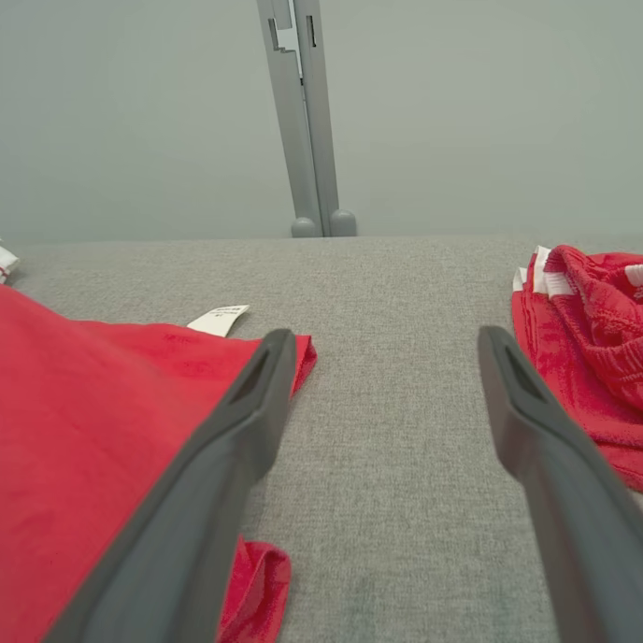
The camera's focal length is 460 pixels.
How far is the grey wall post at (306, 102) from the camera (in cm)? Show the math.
Actual span: about 7.0 cm
Edge pixels: (275, 107), (328, 99)
Span in pixels = sqrt((328 - 275)^2 + (107 - 99)^2) = 54 px
Depth = focal length * actual span / span in pixels = 460 * 7.0 / 54 = 59.6 cm
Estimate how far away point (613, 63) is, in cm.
57.0
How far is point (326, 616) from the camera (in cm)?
15.4
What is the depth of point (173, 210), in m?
0.699
